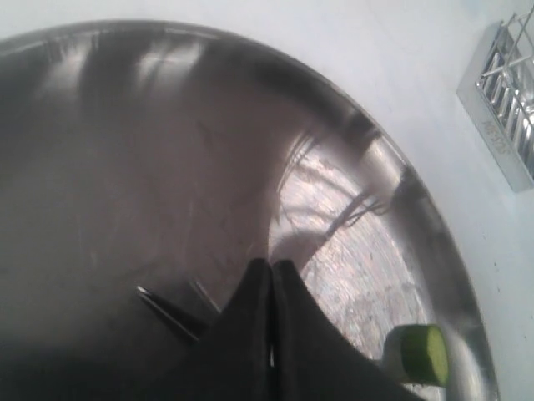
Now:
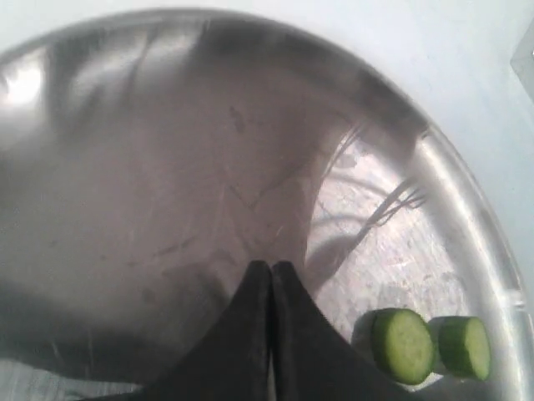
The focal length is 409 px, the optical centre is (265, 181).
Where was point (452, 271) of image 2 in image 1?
[411, 281]
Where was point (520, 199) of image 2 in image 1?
[466, 216]
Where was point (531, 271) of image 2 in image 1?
[477, 284]
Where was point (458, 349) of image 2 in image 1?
[420, 357]
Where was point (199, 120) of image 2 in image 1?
[181, 129]
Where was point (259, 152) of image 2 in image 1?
[238, 163]
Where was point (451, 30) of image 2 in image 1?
[407, 58]
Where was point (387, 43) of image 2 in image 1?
[352, 67]
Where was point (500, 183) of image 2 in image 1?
[450, 201]
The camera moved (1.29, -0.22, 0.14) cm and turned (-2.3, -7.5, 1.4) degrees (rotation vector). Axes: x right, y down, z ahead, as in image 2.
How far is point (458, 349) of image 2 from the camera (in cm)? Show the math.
In image 1: (420, 357)
Lens distortion: small
Corrected for the turn = (420, 357) rotated by (2.3, 7.5, -1.4) degrees = (486, 343)
Shift in x = 486 − 458 = 28 px
Pixels from centre = 486 − 265 = 221 px
Depth = (focal length × move right − pixels from centre × move ahead) / shift = (409 × 1.29 − 221 × 0.14) / 28 = (527.61 − 30.94) / 28 = 496.67 / 28 = 17.7 cm
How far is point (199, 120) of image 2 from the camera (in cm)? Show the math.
In image 1: (181, 129)
Lens distortion: small
Corrected for the turn = (181, 129) rotated by (2.3, 7.5, -1.4) degrees = (234, 115)
Shift in x = 234 − 199 = 35 px
Pixels from centre = 234 − 265 = -31 px
Depth = (focal length × move right − pixels from centre × move ahead) / shift = (409 × 1.29 − (-31) × 0.14) / 35 = (527.61 − (-4.34)) / 35 = 531.95 / 35 = 15.2 cm
